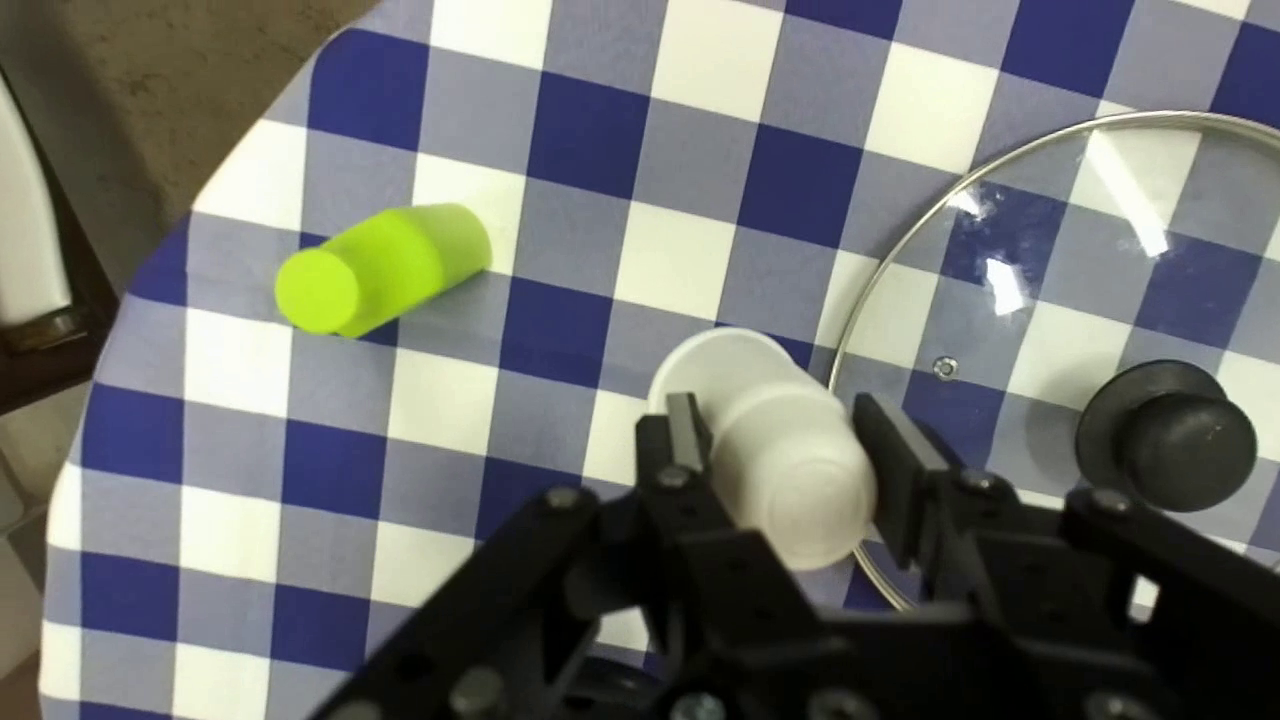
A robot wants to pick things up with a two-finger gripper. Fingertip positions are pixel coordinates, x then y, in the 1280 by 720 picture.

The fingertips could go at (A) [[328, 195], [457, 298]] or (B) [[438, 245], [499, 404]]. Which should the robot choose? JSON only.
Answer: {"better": "A", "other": "slips"}

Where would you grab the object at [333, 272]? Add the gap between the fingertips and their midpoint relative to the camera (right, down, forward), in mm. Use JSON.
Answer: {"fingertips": [[347, 188], [413, 352]], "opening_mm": 50, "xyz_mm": [-75, -26, 210]}

